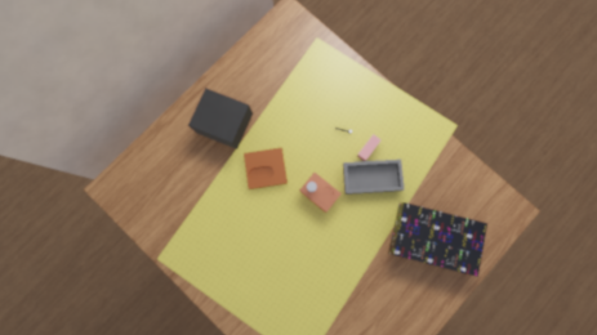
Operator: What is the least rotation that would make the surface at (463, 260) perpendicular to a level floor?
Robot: about 90 degrees
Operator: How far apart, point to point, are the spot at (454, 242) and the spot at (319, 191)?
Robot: about 33 cm
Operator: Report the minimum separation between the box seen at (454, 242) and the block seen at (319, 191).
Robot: about 14 cm
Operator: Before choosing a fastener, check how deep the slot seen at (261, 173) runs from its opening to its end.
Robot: about 1 cm
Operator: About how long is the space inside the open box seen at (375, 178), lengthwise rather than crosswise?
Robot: about 12 cm
